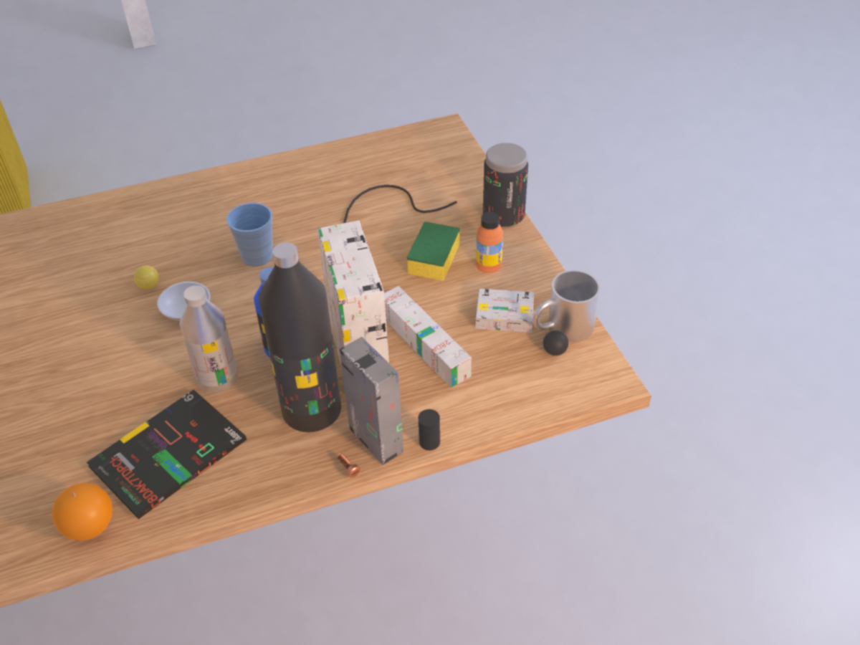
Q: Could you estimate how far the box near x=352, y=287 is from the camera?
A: 128 cm
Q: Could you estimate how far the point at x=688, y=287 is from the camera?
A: 262 cm
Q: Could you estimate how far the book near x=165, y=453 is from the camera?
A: 134 cm
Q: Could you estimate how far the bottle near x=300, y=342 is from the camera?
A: 124 cm
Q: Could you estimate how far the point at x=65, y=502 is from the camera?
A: 122 cm
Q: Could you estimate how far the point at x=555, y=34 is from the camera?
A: 359 cm
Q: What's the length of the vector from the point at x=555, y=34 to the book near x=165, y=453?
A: 272 cm
